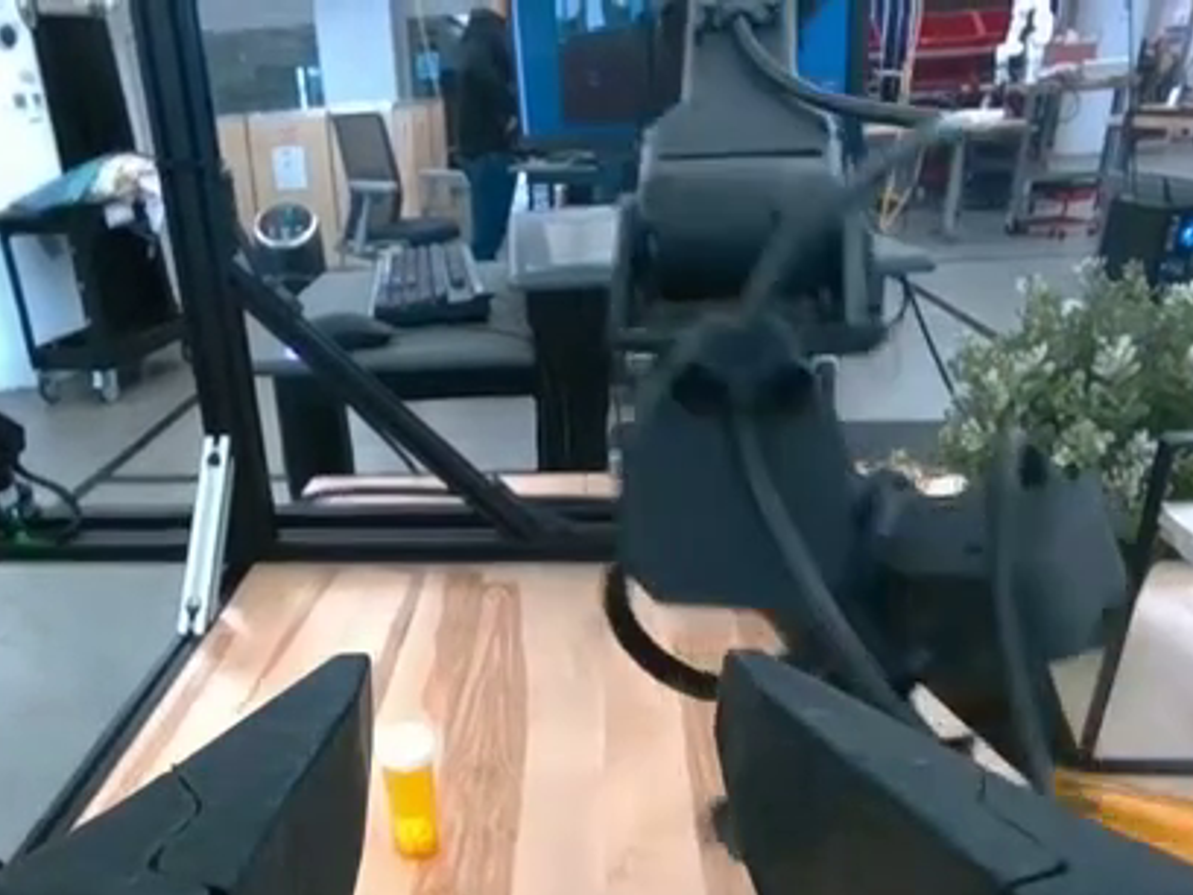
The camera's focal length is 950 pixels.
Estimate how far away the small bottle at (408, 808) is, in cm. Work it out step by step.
Actual size ≈ 6.5 cm
Edges: (405, 723), (410, 858)
Size in the image = √((410 − 405)² + (858 − 723)²) = 135 px
Depth = focal length × actual size ÷ size in the image = 950 × 6.5 ÷ 135 = 45.7 cm
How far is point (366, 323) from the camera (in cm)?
114.9
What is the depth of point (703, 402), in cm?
24.5
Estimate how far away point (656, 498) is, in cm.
24.8
